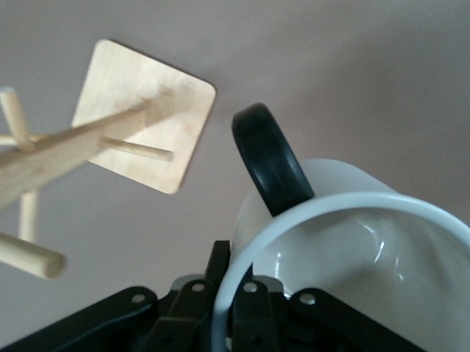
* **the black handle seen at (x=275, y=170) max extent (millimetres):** 36
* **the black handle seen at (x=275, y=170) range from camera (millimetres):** 110
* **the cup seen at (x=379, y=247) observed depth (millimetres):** 187
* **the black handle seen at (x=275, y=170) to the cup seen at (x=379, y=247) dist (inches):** 4
